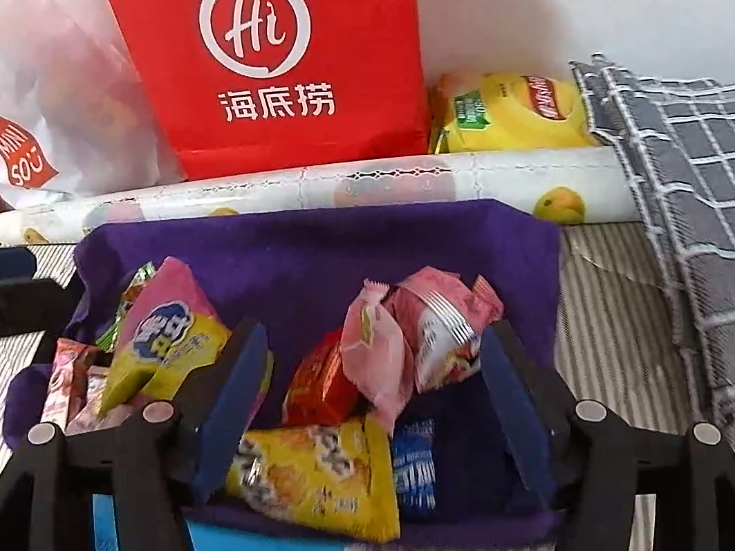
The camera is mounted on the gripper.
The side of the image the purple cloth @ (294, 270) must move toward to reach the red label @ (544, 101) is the right.
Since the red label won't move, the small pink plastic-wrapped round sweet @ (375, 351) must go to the right in the image to meet it.
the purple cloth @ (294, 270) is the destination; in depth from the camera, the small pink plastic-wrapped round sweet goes farther
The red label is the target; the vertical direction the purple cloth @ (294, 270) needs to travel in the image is up.
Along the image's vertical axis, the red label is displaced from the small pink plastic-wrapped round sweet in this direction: up.
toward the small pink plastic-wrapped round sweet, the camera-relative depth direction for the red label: closer
